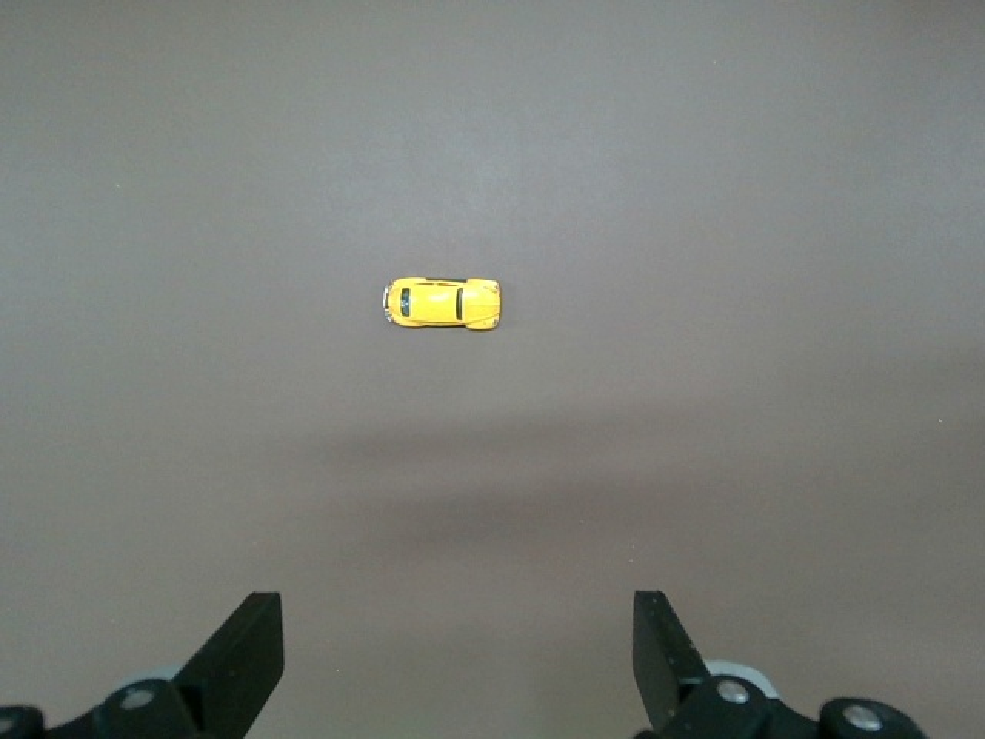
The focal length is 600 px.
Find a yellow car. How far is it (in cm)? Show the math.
Pixel: (416, 300)
Edges: (383, 304), (499, 304)
Apparent size = 499 - 383 = 116 px
Real size: about 10.9 cm
Distance = focal length * real size / apparent size = 600 * 10.9 / 116 = 56.4 cm
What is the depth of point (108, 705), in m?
0.101
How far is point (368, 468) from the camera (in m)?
0.602
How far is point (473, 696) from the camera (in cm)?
64.4
